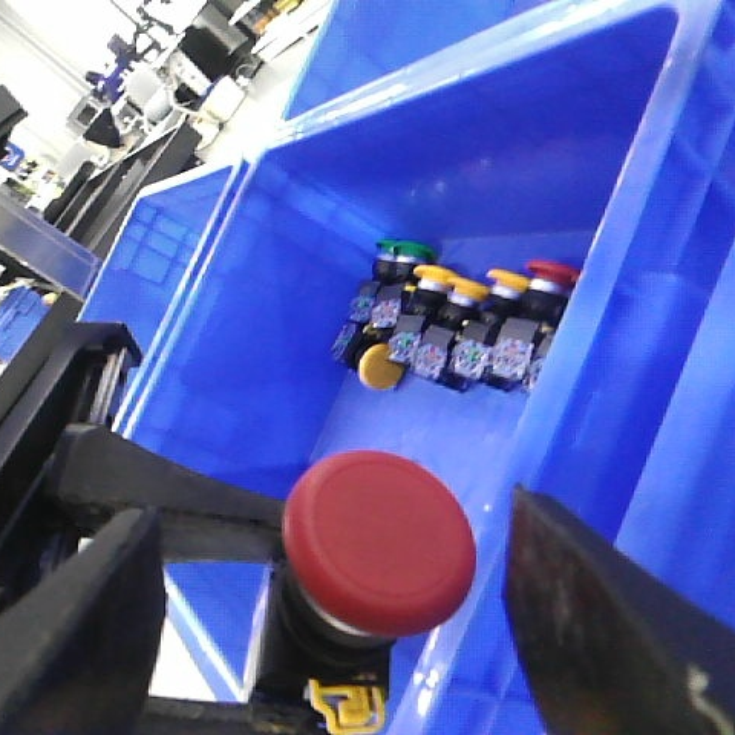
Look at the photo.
sideways and vertical correction to aim the gripper at the crate at <596, 133>? Round it.
right: 14 cm and up: 4 cm
Is the red button at <375, 532> within a radius of 6 cm around the gripper fingertips? (yes/no)
yes
Teleop check — nudging the hand 50 cm forward, would it still be short of the crate at <596, 133>? (yes/no)
no
